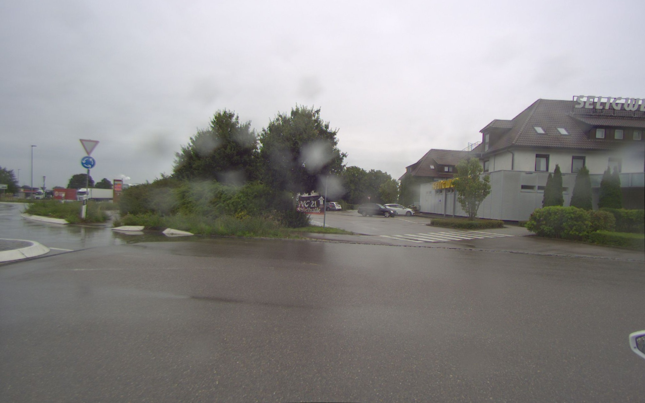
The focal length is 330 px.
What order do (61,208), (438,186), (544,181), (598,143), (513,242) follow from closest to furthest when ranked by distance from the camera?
(513,242), (61,208), (544,181), (598,143), (438,186)

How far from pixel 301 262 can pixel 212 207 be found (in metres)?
5.64

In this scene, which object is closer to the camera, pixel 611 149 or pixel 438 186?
pixel 611 149

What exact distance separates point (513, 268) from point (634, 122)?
3426cm

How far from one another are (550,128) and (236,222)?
101 feet

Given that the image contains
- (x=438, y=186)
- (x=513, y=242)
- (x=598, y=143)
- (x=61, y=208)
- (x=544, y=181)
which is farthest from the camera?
(x=438, y=186)

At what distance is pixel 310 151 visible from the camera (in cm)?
1605

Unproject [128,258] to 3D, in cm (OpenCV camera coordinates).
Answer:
(-418, 111, 702)

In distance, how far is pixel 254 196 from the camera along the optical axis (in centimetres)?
1912

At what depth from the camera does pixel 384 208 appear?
35689 mm

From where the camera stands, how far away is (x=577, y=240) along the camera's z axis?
47.3ft

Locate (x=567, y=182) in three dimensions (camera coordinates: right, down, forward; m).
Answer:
(17.92, -1.55, 24.44)

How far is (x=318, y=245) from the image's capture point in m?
17.2

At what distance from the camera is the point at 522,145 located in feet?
96.0

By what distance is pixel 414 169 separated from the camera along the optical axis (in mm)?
60561

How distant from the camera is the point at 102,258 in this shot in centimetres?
694

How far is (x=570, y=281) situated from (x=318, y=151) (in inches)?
450

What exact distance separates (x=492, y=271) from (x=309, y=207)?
37.3 ft

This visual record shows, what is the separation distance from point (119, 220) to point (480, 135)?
33.9m

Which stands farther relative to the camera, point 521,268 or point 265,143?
point 265,143

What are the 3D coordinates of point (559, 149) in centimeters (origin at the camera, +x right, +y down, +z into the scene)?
(2087, -467, 2942)

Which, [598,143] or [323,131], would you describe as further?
[598,143]

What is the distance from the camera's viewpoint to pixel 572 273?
702cm
